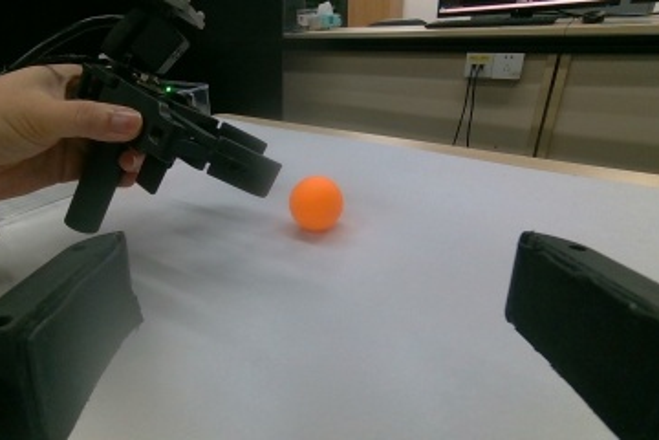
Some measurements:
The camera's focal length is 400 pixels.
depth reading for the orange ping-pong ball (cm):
27.9
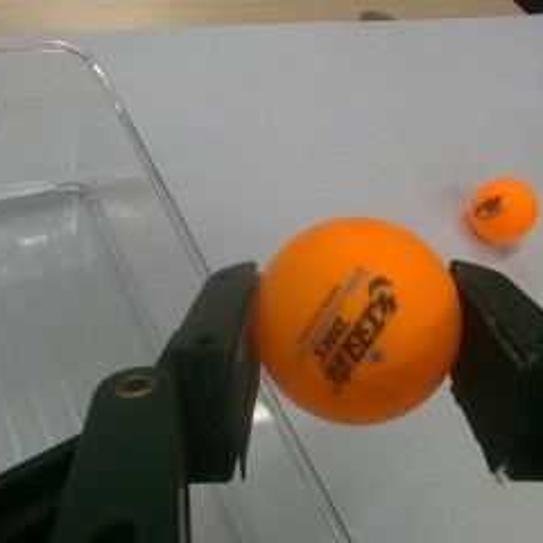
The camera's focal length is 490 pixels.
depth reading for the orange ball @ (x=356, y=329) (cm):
6.9
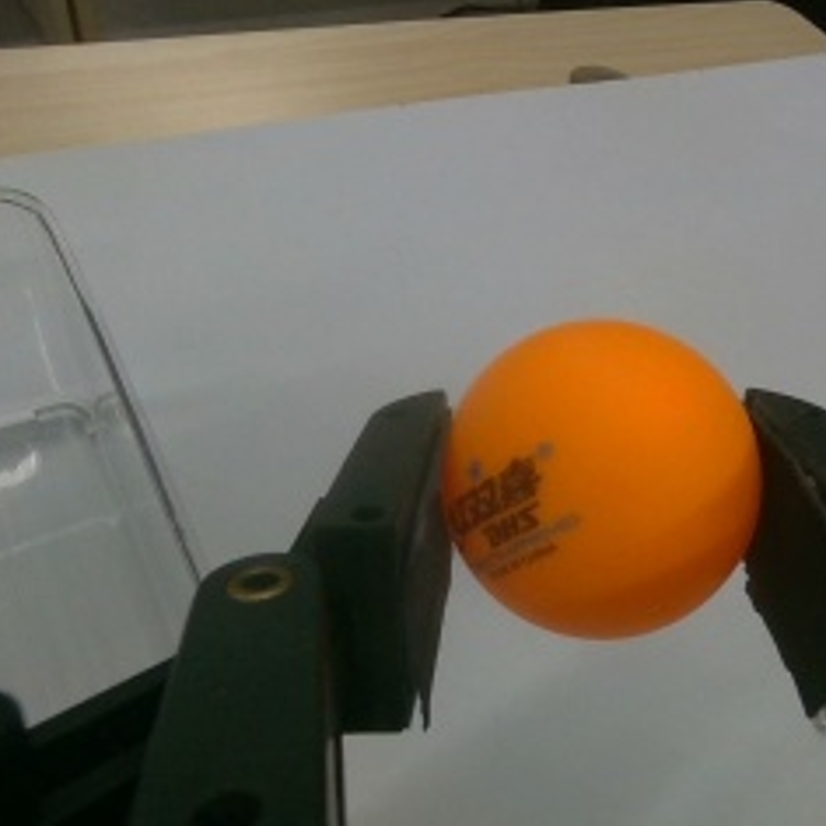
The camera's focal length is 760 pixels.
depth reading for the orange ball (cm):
7.0
